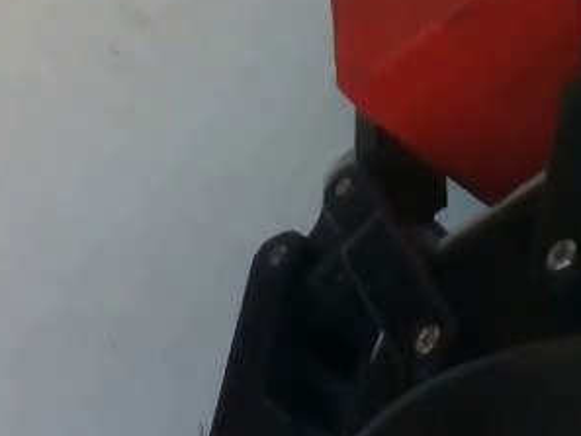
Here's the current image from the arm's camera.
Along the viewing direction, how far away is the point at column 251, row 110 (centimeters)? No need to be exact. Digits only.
39
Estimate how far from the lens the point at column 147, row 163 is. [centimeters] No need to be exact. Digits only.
42
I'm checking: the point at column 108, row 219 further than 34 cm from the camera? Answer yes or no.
yes
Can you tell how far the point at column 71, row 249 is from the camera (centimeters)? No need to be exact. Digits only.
46
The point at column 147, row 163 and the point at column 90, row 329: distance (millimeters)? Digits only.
104
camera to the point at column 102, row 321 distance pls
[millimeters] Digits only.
489
